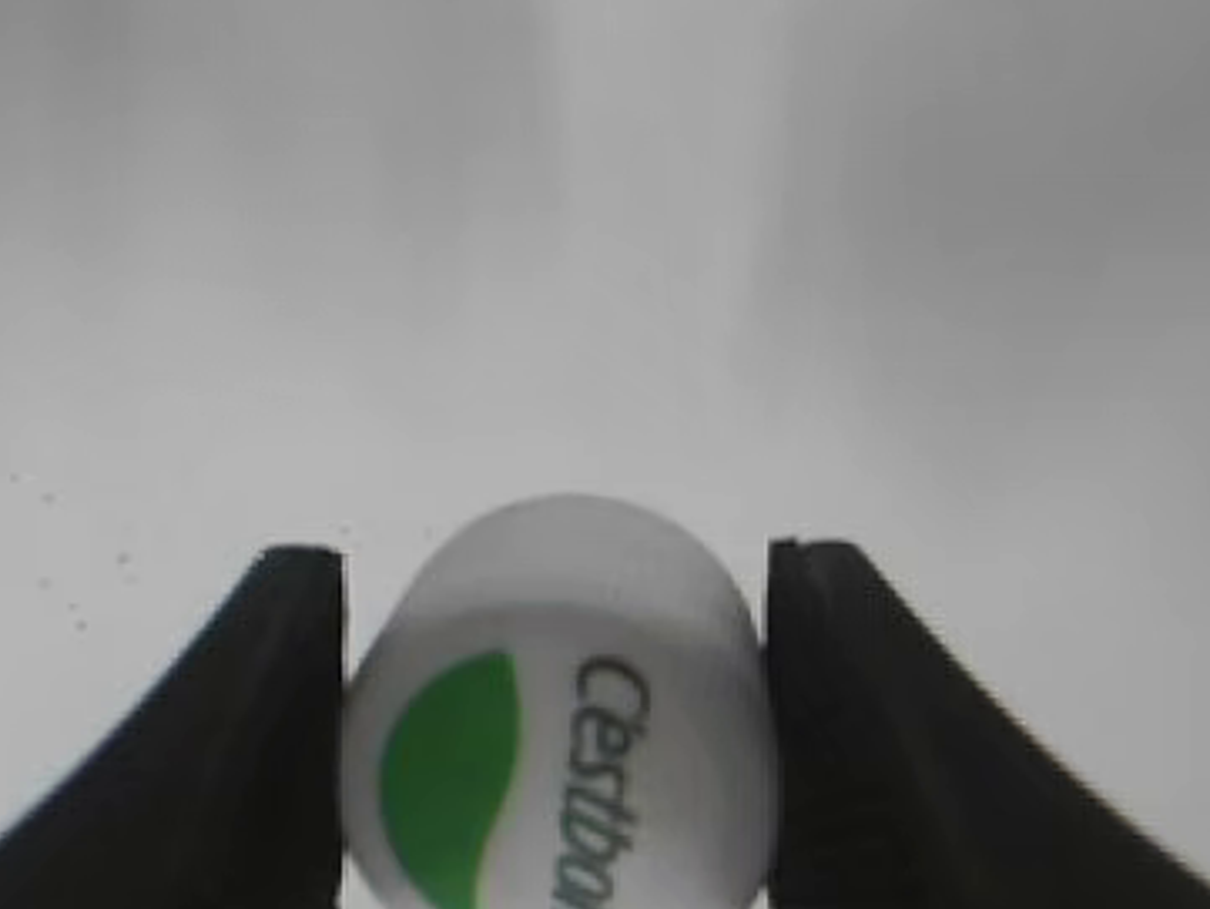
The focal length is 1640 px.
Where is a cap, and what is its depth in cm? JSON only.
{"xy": [561, 793], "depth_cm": 10.5}
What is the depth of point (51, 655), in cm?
17.6
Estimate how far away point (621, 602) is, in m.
0.106
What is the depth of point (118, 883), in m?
0.077
